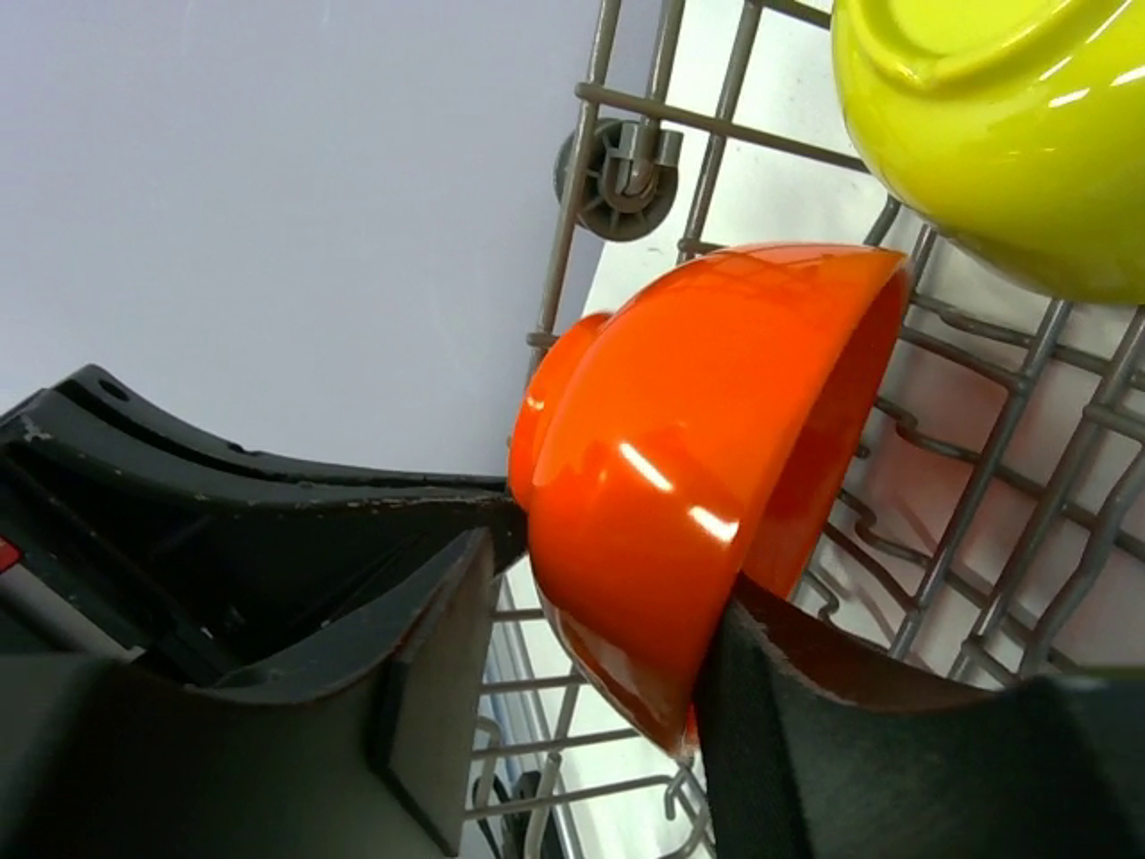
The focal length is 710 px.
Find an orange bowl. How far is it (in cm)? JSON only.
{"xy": [689, 421], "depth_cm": 10.3}
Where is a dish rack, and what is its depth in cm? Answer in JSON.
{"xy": [979, 586], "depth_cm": 15.9}
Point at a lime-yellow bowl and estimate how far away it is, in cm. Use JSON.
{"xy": [995, 111], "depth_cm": 9.9}
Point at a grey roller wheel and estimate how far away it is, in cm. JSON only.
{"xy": [618, 215], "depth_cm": 17.3}
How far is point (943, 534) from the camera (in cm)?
16.5
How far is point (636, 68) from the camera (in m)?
0.345
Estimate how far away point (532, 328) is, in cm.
42.9
